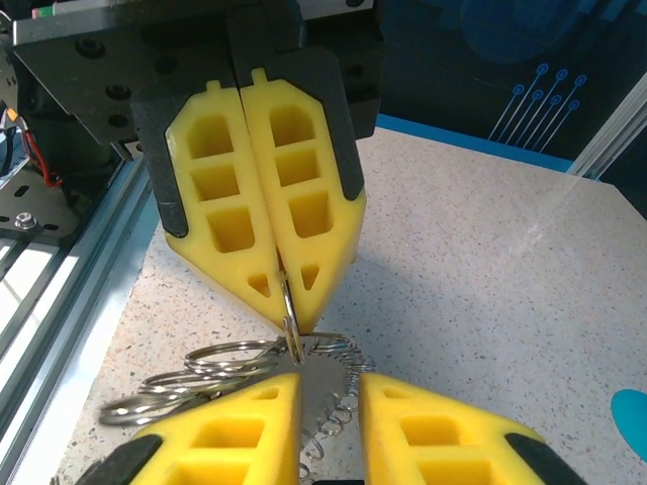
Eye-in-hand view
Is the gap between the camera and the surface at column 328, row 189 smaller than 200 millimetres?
Yes
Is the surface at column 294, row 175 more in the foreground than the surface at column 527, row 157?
Yes
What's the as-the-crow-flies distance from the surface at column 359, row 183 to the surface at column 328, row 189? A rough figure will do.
Approximately 8 millimetres.
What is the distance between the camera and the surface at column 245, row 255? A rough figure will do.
Close to 96 millimetres.
